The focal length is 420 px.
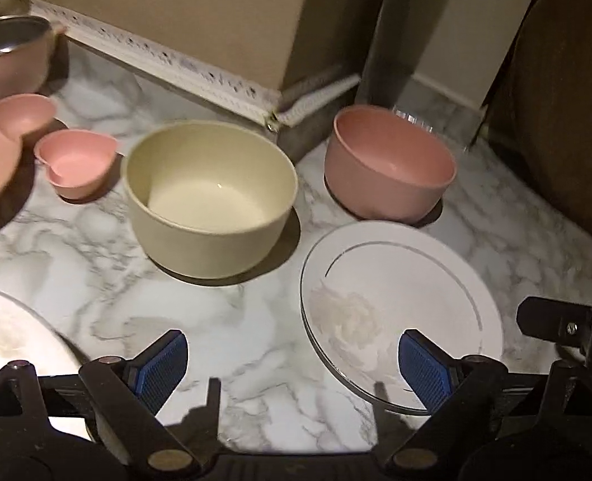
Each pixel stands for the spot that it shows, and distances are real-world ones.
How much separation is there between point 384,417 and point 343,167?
7.60 inches

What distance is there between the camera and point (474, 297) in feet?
1.025

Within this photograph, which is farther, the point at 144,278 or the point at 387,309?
the point at 387,309

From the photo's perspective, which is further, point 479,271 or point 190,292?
point 479,271

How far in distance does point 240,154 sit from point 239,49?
0.090m

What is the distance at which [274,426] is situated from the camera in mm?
221

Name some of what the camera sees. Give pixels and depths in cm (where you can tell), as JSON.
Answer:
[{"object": "marble-patterned worktop", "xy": [86, 256], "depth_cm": 26.4}, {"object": "cream round bowl", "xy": [212, 194], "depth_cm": 33.1}, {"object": "small pink heart-shaped dish", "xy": [78, 163], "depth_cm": 31.6}, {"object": "plain pink round bowl", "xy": [390, 163]}]

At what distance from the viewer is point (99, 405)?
0.248 feet

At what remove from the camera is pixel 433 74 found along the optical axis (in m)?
0.479

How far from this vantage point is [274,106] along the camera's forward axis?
328mm

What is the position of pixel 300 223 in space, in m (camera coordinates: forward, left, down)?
(0.339, -0.004, -0.014)

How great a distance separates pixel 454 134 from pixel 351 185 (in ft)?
0.805

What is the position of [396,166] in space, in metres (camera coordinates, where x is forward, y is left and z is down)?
(0.408, -0.101, -0.074)

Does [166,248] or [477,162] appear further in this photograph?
[477,162]

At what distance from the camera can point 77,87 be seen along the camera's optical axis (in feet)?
1.319

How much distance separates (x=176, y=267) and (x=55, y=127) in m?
0.221

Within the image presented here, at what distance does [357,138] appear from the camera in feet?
1.295

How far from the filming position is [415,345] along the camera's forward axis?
4.96 inches
